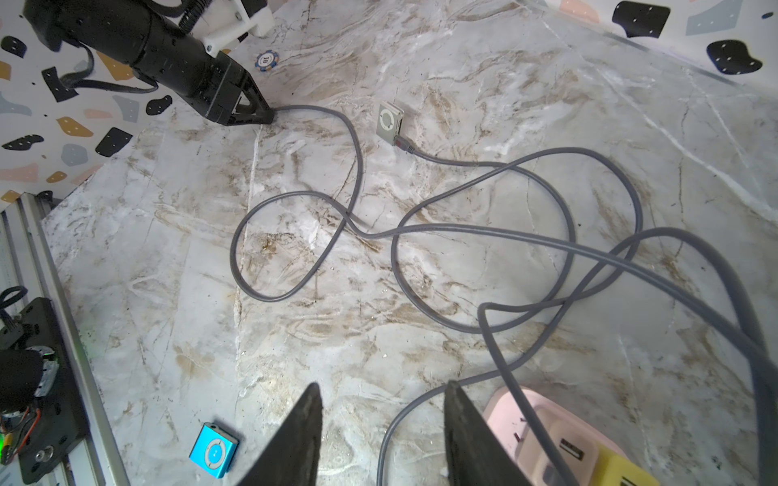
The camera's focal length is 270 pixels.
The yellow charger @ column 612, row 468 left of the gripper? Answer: no
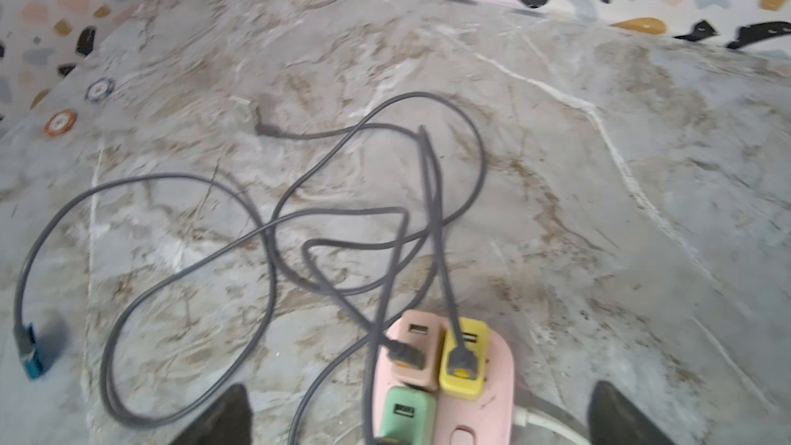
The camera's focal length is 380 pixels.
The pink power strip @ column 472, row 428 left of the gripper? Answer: no
